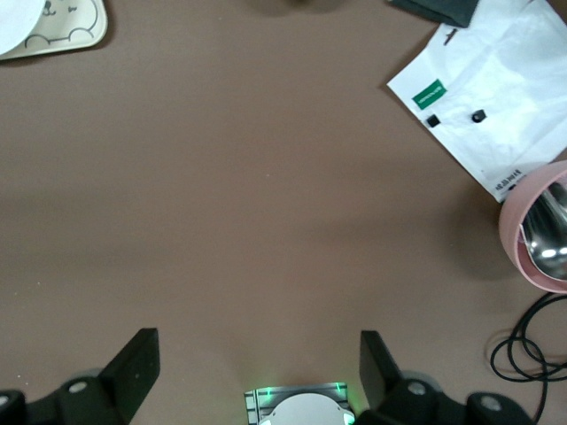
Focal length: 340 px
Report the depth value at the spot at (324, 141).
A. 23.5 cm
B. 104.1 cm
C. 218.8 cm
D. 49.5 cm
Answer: D. 49.5 cm
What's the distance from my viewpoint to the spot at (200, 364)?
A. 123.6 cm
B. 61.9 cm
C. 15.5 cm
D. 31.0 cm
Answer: B. 61.9 cm
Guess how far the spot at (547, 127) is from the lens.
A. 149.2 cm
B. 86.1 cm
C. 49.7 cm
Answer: C. 49.7 cm
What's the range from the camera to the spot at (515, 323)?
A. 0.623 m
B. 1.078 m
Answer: A. 0.623 m
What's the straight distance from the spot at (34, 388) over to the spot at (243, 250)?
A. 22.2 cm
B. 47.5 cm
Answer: B. 47.5 cm
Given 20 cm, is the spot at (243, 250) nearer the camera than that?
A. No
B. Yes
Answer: A. No
